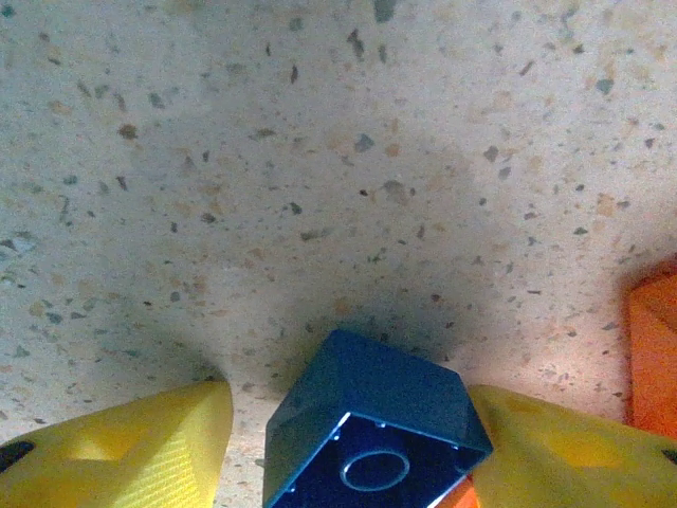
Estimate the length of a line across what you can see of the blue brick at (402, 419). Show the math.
True size: about 4.3 cm
Edge pixels: (270, 419), (479, 419)
Apparent size = 479 - 270 = 209 px
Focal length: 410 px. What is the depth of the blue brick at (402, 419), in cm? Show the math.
Depth = focal length * true size / apparent size = 410 * 4.3 / 209 = 8.4 cm
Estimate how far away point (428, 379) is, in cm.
8.4
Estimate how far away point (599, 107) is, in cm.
6.6
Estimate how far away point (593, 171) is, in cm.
7.2
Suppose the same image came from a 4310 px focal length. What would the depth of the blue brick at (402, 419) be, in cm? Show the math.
Depth = focal length * true size / apparent size = 4310 * 4.3 / 209 = 88.7 cm
